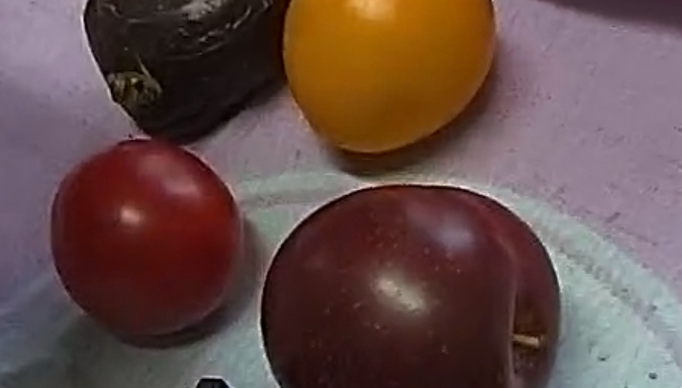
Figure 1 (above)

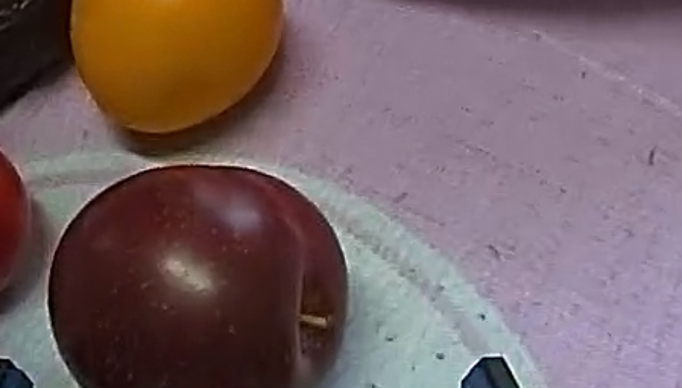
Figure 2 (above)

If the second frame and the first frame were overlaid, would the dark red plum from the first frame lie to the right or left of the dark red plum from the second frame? Right.
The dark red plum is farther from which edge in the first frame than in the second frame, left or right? Left.
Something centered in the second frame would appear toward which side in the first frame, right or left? Right.
